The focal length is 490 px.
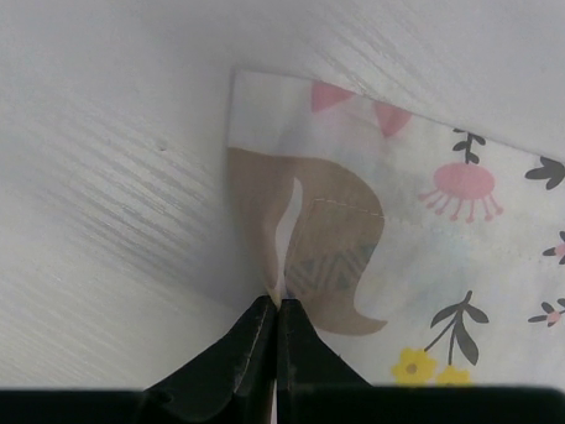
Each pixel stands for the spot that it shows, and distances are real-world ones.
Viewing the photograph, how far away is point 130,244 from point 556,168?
0.123 metres

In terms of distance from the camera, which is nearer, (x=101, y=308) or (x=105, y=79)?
(x=105, y=79)

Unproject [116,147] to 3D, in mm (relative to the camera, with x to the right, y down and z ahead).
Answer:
(-44, -17, 131)

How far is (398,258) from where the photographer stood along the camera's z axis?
0.138 metres

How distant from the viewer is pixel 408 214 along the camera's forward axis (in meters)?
0.134

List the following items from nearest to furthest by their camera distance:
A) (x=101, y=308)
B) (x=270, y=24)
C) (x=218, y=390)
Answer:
1. (x=218, y=390)
2. (x=270, y=24)
3. (x=101, y=308)

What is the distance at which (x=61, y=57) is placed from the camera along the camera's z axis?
124 millimetres

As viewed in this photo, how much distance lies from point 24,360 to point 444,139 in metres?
0.144

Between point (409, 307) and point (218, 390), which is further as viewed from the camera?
point (409, 307)

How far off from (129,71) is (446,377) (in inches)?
5.03

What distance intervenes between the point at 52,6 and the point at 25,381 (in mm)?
113

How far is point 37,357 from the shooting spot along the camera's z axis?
15.1 cm

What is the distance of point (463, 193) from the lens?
13.4 cm

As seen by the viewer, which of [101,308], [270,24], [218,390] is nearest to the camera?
[218,390]

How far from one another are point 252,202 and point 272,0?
50 mm

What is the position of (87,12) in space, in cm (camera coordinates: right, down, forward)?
(-4.7, -4.7, 12.0)

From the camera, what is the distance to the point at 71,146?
0.130 m

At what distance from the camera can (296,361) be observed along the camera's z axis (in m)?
0.090

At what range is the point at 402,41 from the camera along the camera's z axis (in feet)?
0.407

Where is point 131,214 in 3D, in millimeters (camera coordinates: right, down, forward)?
(-42, 1, 136)

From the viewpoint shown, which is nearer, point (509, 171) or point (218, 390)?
point (218, 390)

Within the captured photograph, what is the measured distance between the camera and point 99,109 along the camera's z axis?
12.7 centimetres

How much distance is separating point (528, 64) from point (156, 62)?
96 millimetres
